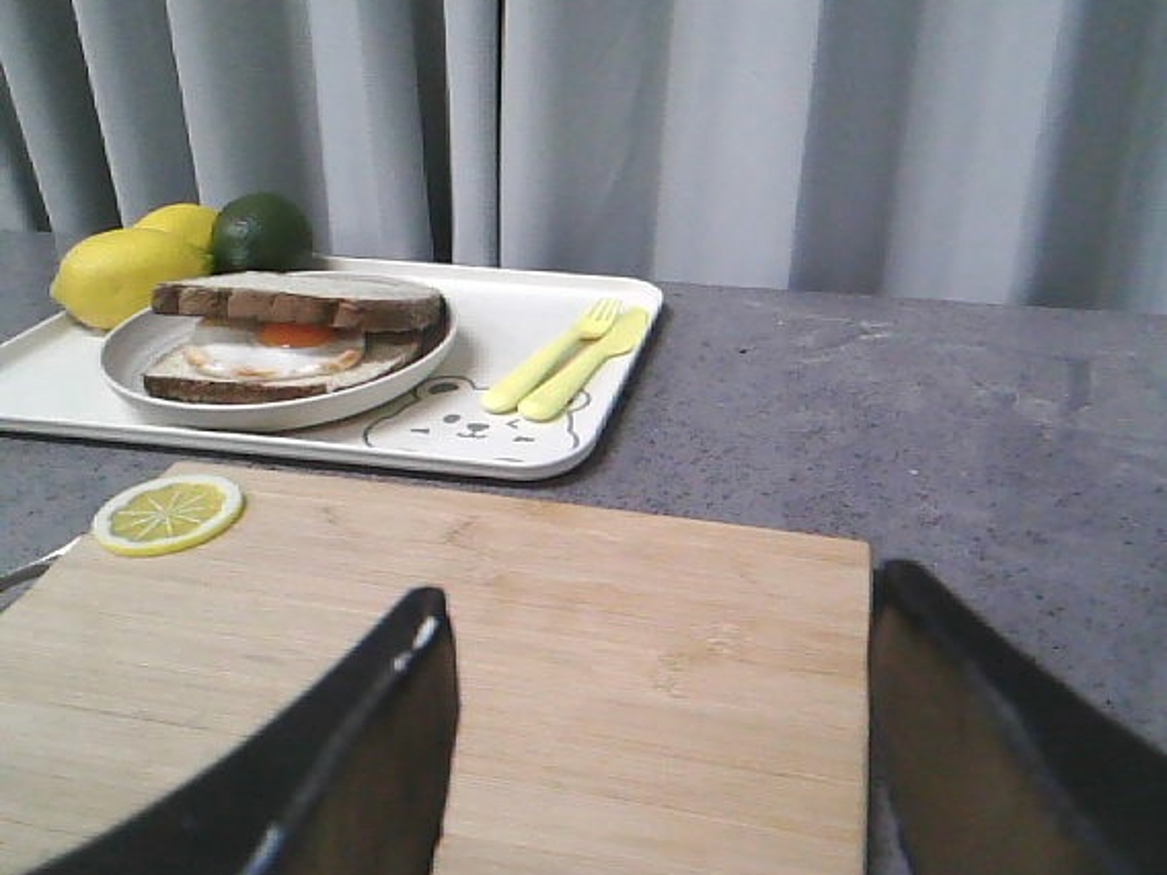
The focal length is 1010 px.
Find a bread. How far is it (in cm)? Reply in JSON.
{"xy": [331, 298], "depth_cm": 56.5}
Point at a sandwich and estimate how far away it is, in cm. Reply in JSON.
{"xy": [276, 335], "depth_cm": 57.6}
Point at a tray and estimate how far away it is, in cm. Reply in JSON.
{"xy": [436, 428], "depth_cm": 54.3}
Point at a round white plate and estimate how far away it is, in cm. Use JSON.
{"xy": [130, 350], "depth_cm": 59.6}
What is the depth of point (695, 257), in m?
0.792
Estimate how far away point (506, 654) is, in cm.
36.5
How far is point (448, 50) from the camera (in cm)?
72.6
